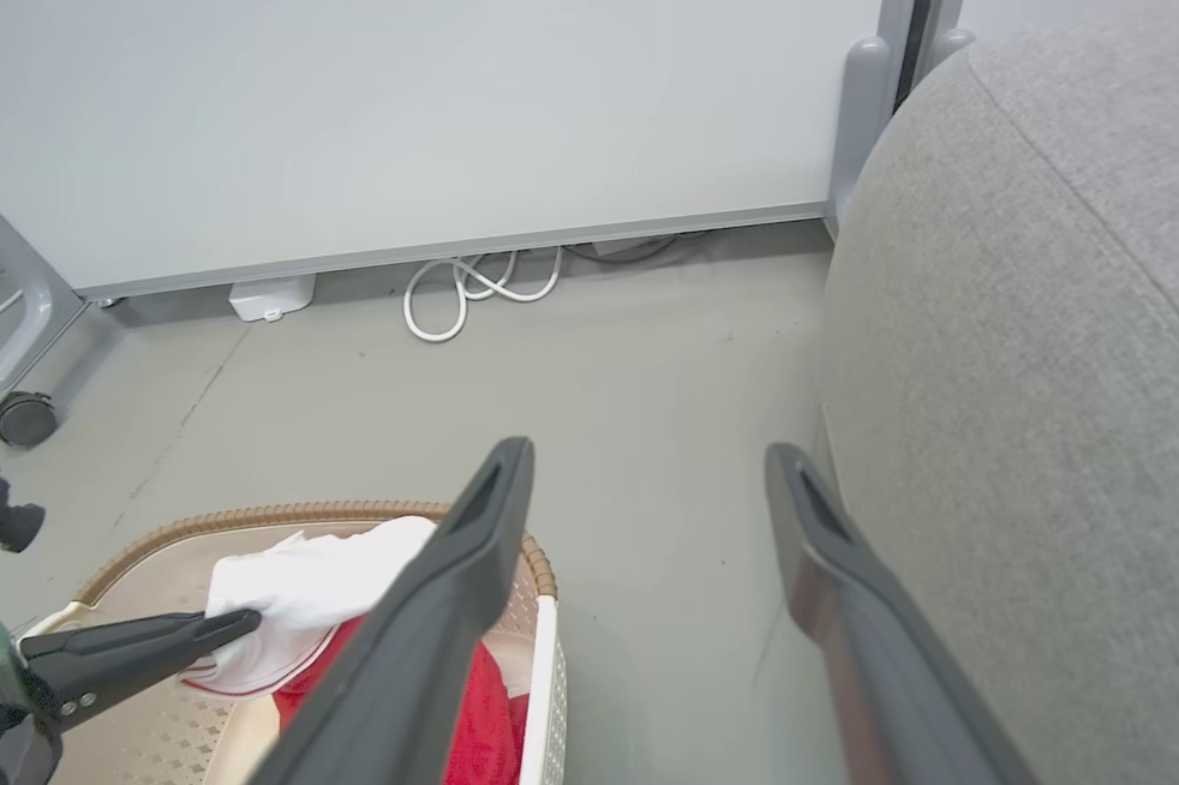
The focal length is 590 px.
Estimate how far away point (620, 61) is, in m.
0.549
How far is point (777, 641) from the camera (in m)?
0.450
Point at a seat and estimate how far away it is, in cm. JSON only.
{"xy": [1150, 421], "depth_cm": 14.5}
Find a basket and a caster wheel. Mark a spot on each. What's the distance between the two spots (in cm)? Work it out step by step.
Basket: pixel (247, 519), depth ≈ 36.4 cm
Caster wheel: pixel (22, 421), depth ≈ 64.2 cm
Offset across the image ≈ 47.4 cm
Depth offset = 64.2 - 36.4 = 27.8 cm
Straight-line distance = √(offset across the image² + depth offset²) = √(47.4² + 27.8²) = 55.0 cm
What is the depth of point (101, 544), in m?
0.563
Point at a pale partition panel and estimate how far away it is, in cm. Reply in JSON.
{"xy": [369, 121], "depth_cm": 58.1}
